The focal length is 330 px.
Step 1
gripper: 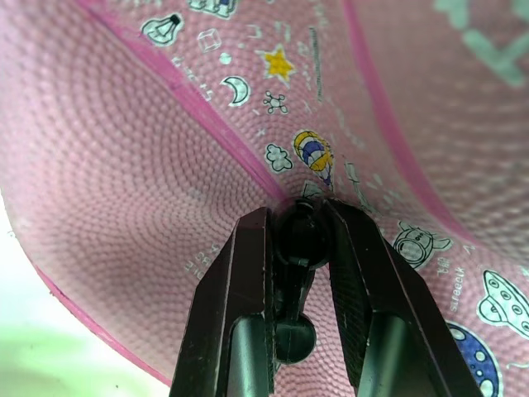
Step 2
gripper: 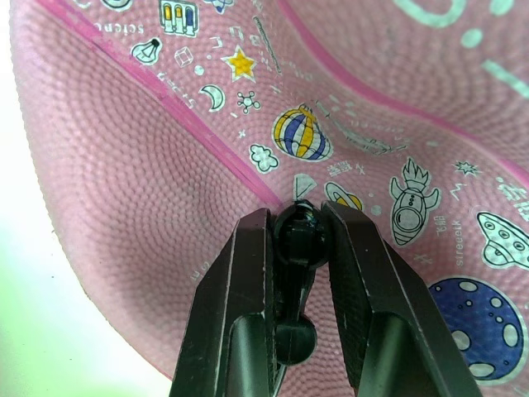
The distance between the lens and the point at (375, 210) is 0.101 m.
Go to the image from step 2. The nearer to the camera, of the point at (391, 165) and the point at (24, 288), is the point at (391, 165).
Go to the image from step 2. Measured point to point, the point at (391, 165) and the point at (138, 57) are 0.077 m apart.
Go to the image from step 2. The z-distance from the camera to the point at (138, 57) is 0.082 m.
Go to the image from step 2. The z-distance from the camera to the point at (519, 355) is 0.077 m.
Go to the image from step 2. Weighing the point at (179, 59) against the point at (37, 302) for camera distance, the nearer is the point at (179, 59).
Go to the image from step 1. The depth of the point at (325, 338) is 0.103 m.
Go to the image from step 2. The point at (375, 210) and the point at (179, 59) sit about 0.072 m from each other.
